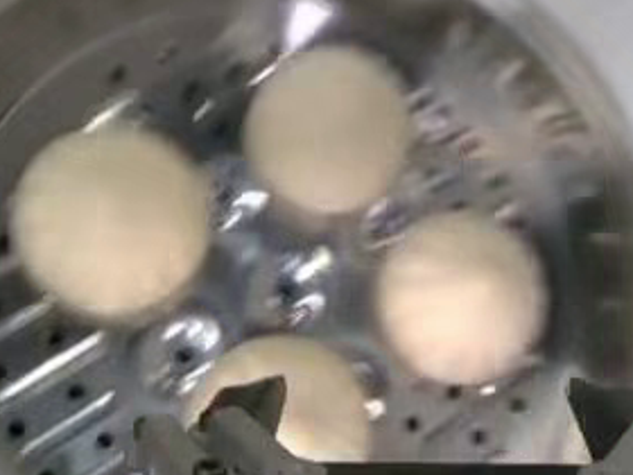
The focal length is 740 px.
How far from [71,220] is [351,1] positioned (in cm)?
15.9

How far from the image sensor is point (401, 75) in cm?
35.1

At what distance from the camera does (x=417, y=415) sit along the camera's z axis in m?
0.33

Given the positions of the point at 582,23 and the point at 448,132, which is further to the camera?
the point at 582,23

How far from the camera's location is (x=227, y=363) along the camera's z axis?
30.5 centimetres

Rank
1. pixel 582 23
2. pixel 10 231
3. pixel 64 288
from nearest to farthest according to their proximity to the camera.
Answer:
pixel 64 288
pixel 10 231
pixel 582 23

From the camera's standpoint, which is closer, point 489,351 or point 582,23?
point 489,351

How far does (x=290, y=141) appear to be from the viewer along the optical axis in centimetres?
32.5

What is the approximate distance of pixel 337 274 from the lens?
12.91 inches

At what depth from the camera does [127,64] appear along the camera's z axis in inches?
13.63

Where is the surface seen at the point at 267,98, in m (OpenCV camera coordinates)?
(-0.021, -0.062, 0.334)

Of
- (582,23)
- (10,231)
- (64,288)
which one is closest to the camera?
(64,288)

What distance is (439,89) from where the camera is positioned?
34.9cm

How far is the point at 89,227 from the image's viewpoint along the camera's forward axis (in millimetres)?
286

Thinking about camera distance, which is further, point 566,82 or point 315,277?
point 315,277

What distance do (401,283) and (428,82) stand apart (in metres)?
0.10

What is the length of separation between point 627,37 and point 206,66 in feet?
1.27

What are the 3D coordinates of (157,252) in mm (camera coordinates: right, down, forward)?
(-60, 5, 291)

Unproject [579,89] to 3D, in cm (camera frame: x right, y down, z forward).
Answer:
(11.0, -6.2, 29.7)

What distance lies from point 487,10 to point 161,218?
0.525 feet

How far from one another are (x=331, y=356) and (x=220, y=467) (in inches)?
6.21

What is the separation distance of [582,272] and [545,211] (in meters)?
0.03

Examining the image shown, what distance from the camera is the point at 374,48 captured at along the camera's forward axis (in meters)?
0.35
